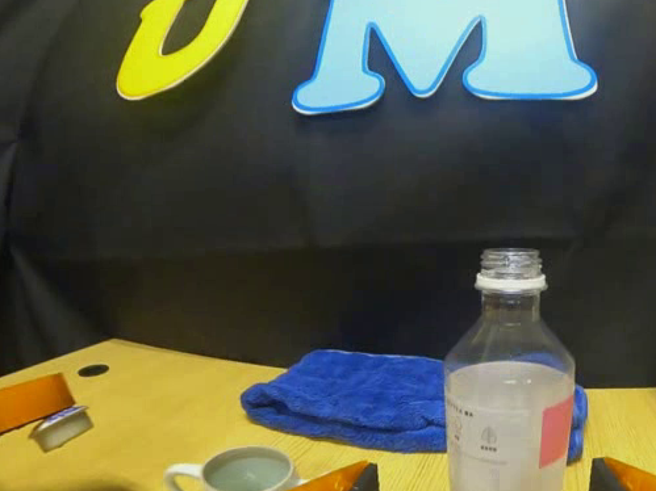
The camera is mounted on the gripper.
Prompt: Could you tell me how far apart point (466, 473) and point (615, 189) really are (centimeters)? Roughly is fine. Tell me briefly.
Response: My estimate is 39 centimeters.

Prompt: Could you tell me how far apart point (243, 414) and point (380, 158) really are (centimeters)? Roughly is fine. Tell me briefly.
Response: My estimate is 35 centimeters.

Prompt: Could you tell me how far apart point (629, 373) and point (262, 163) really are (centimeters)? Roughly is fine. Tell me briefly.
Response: My estimate is 55 centimeters.

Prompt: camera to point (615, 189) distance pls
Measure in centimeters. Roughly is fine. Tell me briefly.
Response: I'd say 37 centimeters.

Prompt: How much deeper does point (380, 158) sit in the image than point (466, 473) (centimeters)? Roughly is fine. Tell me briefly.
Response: Something like 32 centimeters.

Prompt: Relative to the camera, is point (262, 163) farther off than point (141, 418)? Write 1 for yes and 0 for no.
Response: 1

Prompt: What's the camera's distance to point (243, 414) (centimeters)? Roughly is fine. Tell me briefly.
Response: Depth: 41 centimeters.

